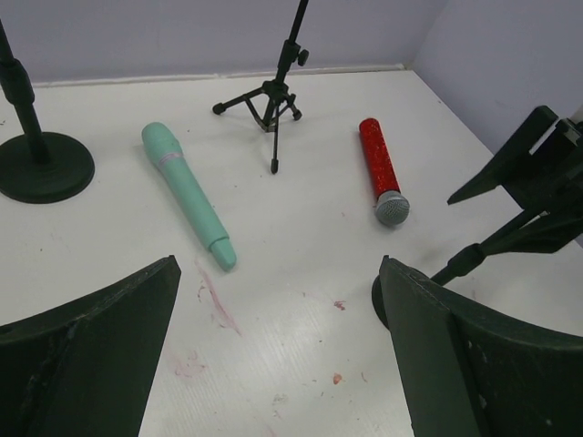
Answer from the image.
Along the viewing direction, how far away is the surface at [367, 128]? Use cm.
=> It's 66.1 cm away.
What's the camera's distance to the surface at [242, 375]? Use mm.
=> 383 mm, roughly.
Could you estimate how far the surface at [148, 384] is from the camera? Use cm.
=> Depth: 12.2 cm.
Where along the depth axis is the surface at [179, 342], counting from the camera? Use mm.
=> 382 mm.
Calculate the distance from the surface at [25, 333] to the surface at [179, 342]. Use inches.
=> That's roughly 13.1 in.
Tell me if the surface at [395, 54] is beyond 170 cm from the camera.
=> no
